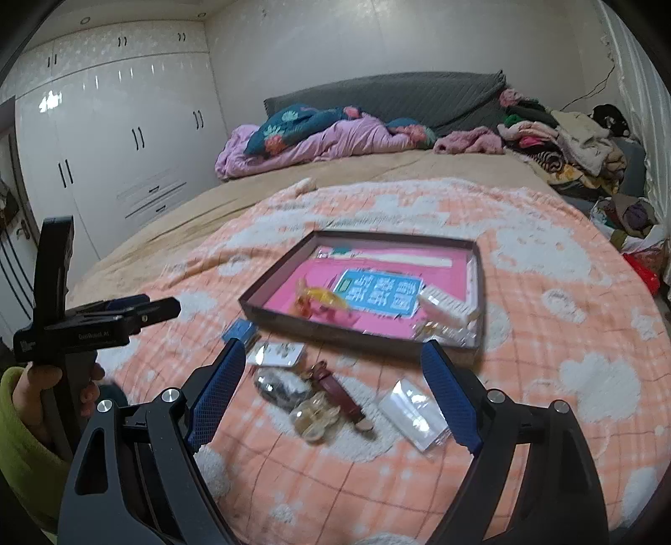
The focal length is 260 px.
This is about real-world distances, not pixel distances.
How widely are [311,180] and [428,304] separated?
0.750 metres

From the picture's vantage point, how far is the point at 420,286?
0.354 m

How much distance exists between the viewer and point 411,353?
0.817 feet

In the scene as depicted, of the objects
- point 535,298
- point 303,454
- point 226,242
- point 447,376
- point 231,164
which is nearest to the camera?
point 447,376

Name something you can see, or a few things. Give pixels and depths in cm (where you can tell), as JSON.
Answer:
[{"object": "maroon watch", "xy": [339, 394], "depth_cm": 22.3}, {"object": "clear packet", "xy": [413, 409]}, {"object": "blue pouch", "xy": [239, 329], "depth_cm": 31.9}, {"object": "shiny bag", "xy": [282, 386], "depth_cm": 24.0}, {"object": "earring card", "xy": [281, 352], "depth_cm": 28.4}, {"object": "shallow dark box", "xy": [319, 328], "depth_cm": 28.8}]

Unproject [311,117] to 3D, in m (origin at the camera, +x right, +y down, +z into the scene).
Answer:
(-0.146, -1.066, 1.496)

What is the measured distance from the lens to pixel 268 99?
6.854 ft

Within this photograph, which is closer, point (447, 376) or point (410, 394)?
point (447, 376)

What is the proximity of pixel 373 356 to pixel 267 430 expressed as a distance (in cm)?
14.2

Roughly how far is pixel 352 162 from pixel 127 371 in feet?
4.492

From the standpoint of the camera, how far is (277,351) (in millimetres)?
288

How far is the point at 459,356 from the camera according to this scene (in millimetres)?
222

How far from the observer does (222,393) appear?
0.292 ft

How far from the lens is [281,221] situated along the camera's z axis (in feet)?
2.230

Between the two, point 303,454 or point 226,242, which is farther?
point 226,242

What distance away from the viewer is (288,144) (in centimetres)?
147.7

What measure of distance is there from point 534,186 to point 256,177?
4.820 ft

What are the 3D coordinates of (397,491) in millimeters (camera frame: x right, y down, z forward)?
(53, 180, 153)
